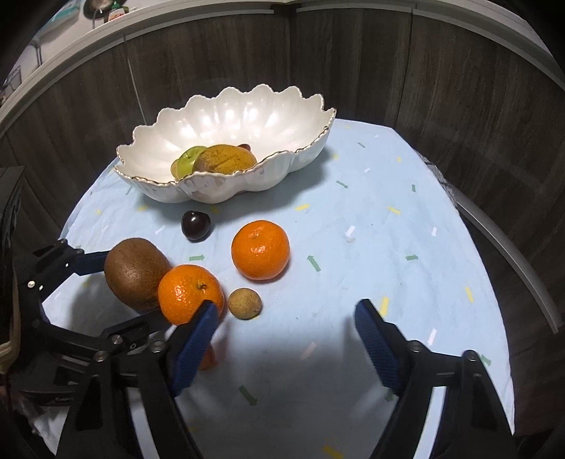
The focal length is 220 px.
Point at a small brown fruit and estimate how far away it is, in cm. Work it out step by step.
Location: (244, 302)
Endpoints: (237, 289), (252, 318)
Span in the image = √((252 - 237)² + (318 - 289)²) = 33 px
Actual span ≈ 2.2 cm
Depth = focal length × actual span / span in the image = 220 × 2.2 / 33 = 14.7 cm
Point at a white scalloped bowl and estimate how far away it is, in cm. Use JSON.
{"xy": [285, 128], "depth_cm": 30.0}
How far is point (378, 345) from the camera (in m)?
0.078
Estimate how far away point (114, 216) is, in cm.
21.7
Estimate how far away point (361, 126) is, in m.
0.342
